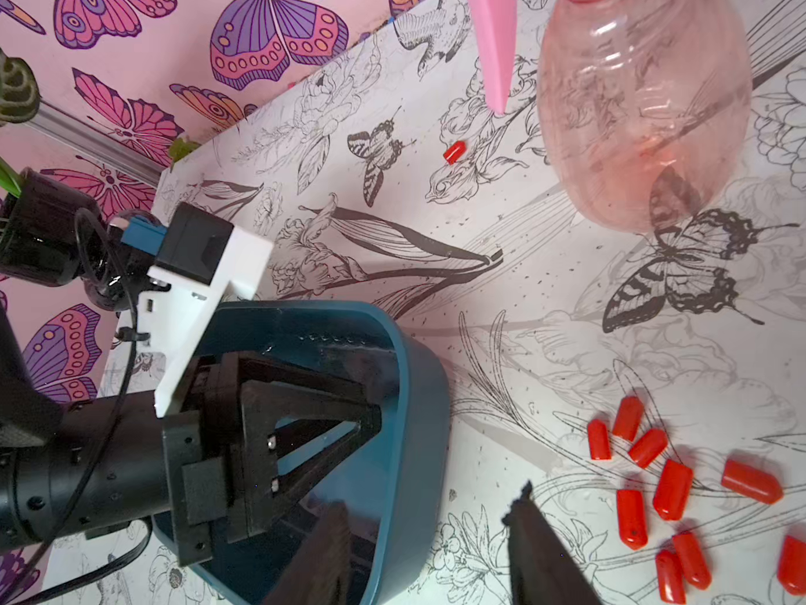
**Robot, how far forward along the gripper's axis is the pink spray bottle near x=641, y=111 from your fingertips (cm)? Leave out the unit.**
10.0

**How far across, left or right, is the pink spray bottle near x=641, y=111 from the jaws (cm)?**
right 7.8

